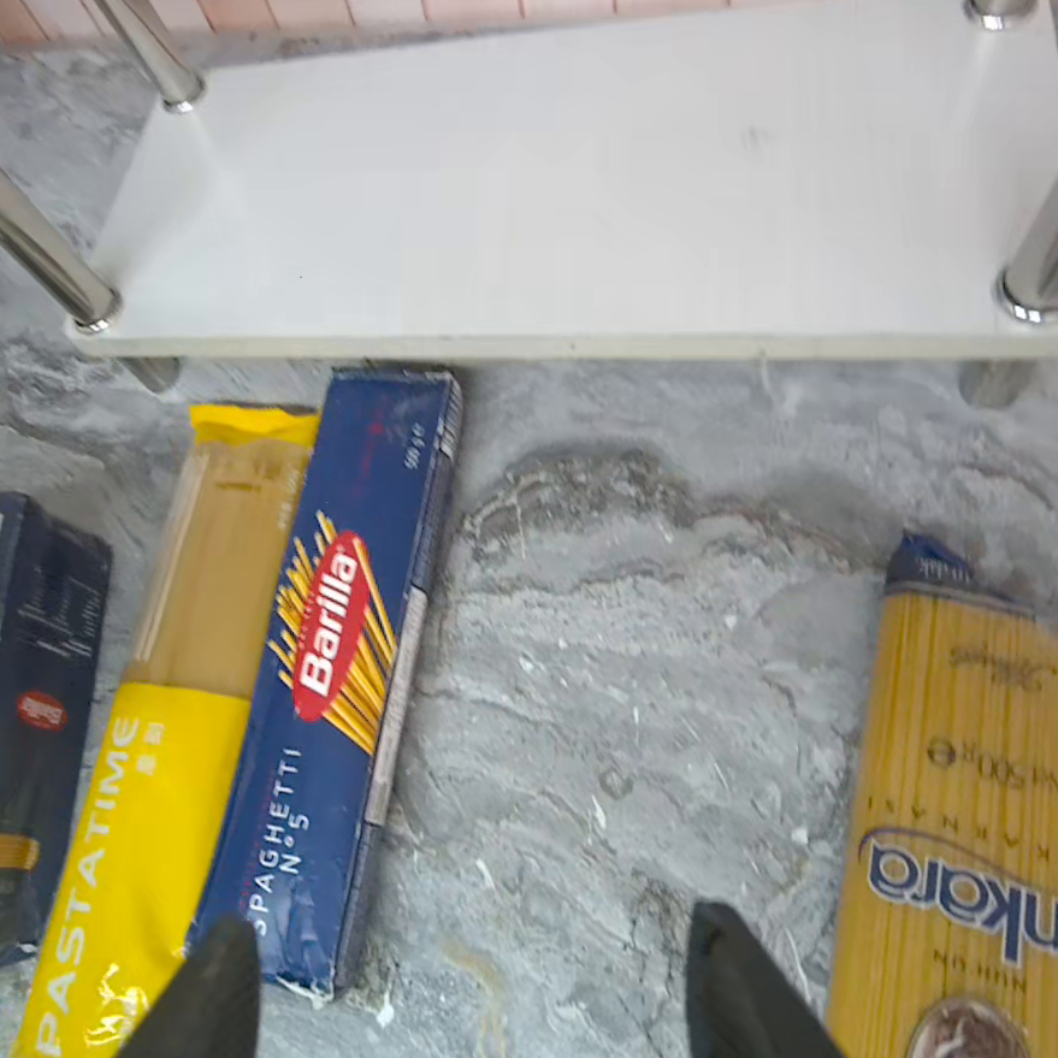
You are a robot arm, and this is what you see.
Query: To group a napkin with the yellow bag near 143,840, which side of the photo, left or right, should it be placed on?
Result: left
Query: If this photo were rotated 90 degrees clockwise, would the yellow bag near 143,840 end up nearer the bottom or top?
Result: top
